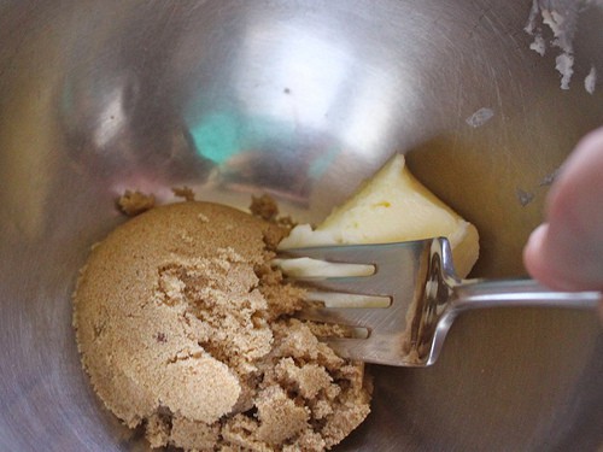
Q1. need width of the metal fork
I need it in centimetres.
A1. about 2.6 cm

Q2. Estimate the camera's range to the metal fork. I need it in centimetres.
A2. about 22.4 cm

